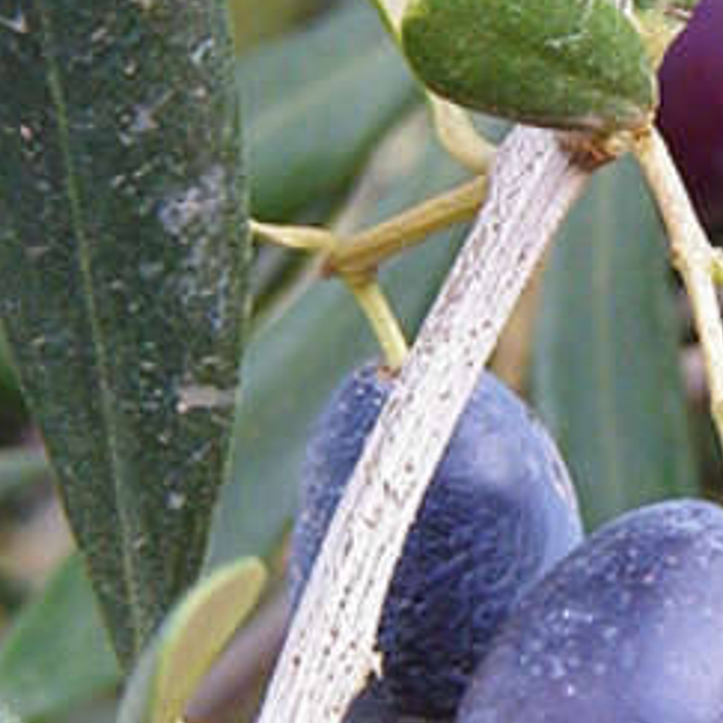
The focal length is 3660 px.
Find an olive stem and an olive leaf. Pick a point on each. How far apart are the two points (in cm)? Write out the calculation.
Olive stem: pixel (703, 319), depth ≈ 16.9 cm
Olive leaf: pixel (531, 46), depth ≈ 16.5 cm
Gap across the image ≈ 1.5 cm
Depth gap = 16.9 - 16.5 = 0.4 cm
Distance = √(gap across the image² + depth gap²) = √(1.5² + 0.4²) = 1.6 cm
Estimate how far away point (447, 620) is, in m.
0.176
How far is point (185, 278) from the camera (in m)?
0.173
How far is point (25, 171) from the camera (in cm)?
17.2
